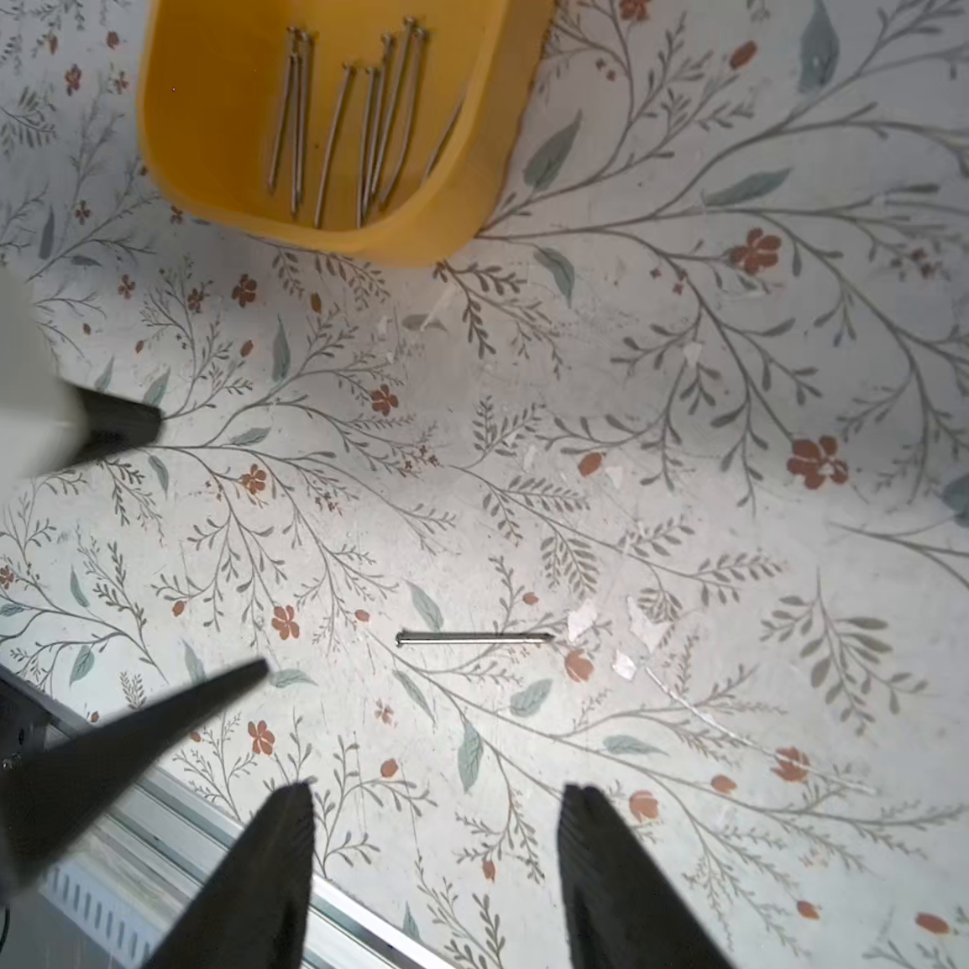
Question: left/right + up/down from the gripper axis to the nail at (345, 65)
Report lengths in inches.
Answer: left by 2.0; up by 5.5

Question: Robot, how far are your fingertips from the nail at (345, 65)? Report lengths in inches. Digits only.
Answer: 12.0

